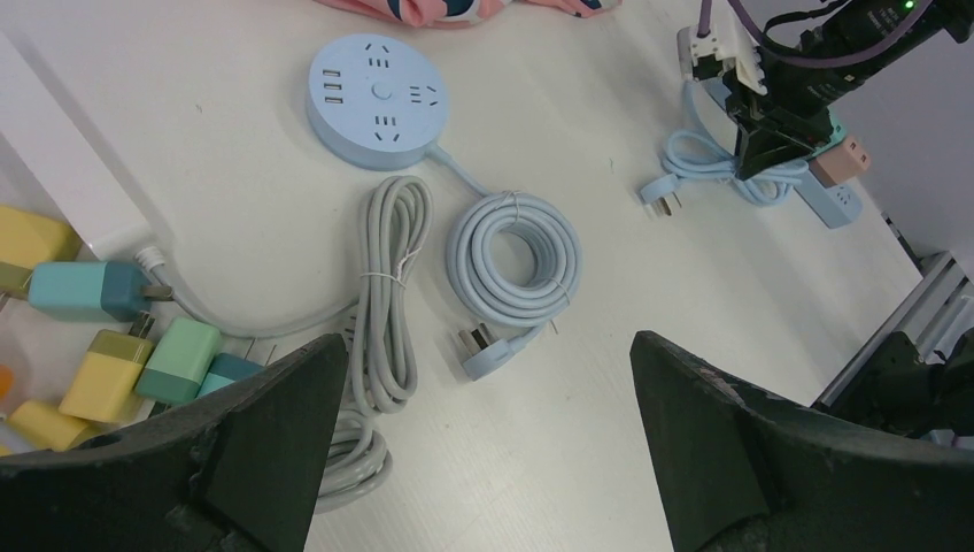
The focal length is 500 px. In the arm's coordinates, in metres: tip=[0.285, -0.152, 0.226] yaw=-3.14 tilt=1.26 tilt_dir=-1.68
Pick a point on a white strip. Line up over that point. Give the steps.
White strip: at (58, 173)
Spot straight below the gripper: (394, 403)
Gap right in the picture: about -0.193 m
Gap up in the picture: about 0.113 m
Picture right, in the arm's axes = (cos(yaw), sin(yaw)) = (cos(-3.14), sin(-3.14)) = (-1.000, -0.002)
Picture up, in the arm's axes = (-sin(yaw), cos(yaw)) = (0.002, -1.000)
Move = gap right * picture right + gap up * picture up = -0.193 * (-1.000, -0.002) + 0.113 * (0.002, -1.000) = (0.193, -0.113) m
New position = tip + move = (0.285, -0.152) + (0.193, -0.113) = (0.478, -0.265) m
Length of the move = sqrt(0.193^2 + (-0.113)^2) = 0.224 m
Already lined up (within 0.02 m)? 0.224 >= 0.02, so no
